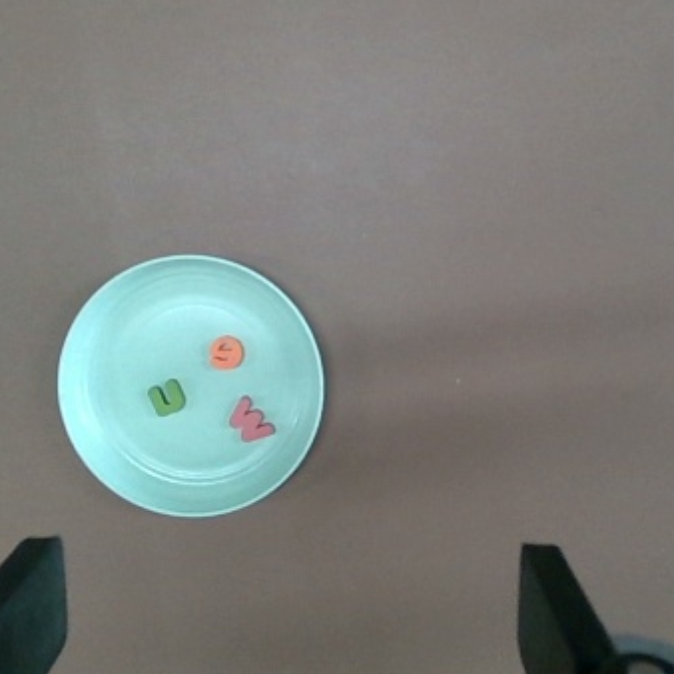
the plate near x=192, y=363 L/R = left
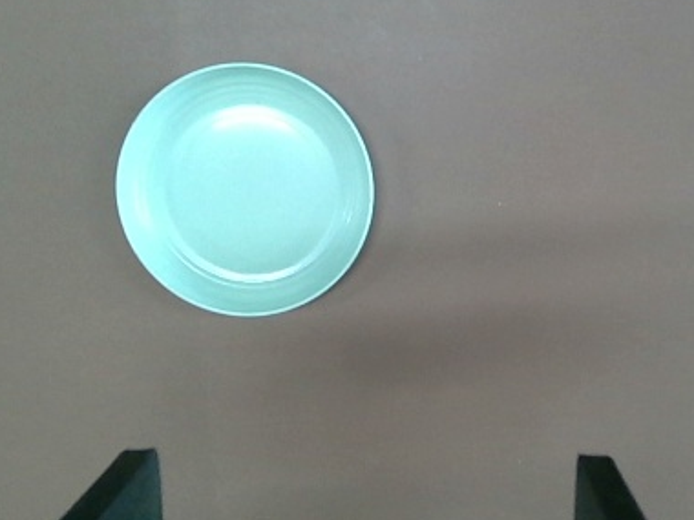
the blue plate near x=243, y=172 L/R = left
